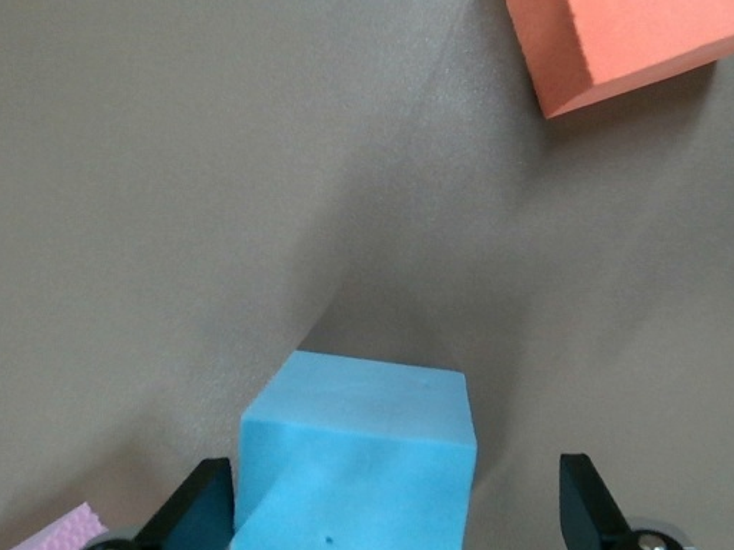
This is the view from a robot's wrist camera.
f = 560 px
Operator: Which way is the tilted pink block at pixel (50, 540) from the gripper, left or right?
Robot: Left.
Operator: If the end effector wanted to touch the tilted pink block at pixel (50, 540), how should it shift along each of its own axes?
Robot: 0.119 metres to the left, 0.037 metres down, 0.020 metres forward.
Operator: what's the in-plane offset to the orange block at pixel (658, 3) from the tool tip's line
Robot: 0.063 metres to the right, 0.123 metres up.
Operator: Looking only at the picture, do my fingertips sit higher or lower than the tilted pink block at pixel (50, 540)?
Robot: Higher.
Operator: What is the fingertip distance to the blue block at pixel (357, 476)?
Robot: Approx. 0.026 metres.
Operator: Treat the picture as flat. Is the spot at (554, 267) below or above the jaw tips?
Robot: Above.
